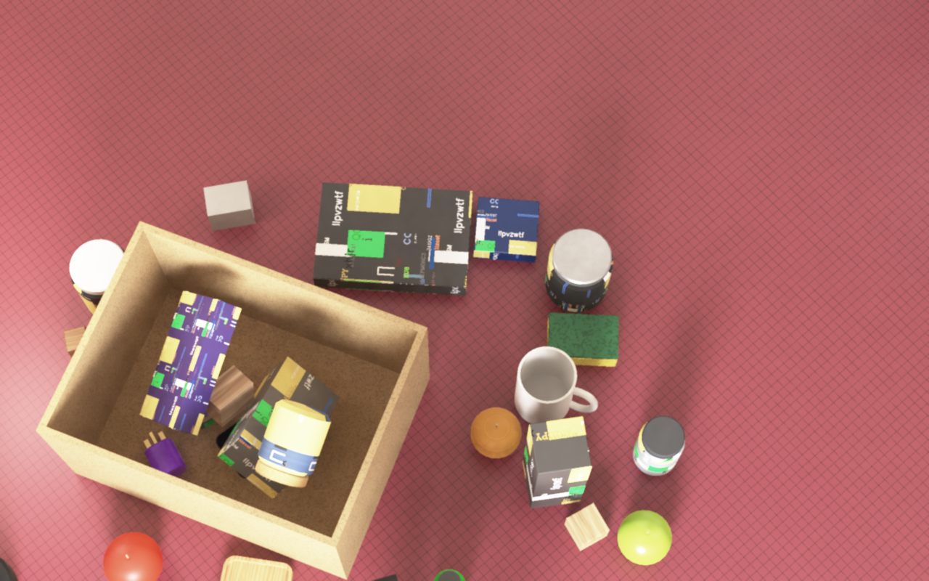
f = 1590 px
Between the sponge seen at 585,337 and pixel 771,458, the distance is 0.30 m.
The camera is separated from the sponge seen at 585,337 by 2.20 m.
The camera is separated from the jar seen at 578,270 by 2.15 m.
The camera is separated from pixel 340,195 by 2.27 m.
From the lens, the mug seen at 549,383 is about 2.21 m away.
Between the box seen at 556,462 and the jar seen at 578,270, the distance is 0.30 m.
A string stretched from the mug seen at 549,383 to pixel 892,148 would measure 0.63 m.
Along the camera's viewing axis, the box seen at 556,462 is 1.97 m out.
